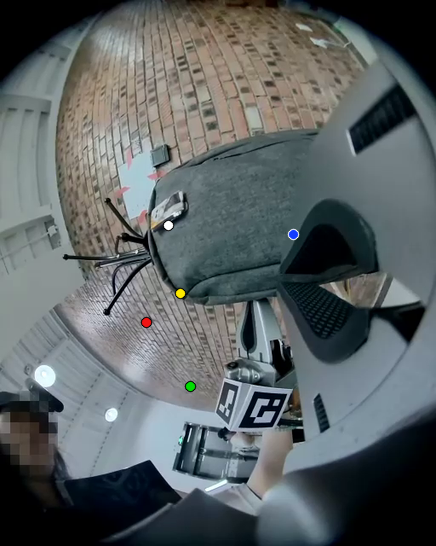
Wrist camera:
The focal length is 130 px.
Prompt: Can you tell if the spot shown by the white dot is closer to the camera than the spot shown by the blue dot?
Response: nope

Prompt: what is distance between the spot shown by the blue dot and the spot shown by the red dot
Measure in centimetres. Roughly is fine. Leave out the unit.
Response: 115

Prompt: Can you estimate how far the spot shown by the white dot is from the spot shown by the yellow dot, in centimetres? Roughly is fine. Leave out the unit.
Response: 10

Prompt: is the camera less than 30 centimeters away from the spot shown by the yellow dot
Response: yep

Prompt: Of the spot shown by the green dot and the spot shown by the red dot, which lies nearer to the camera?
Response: spot shown by the red dot

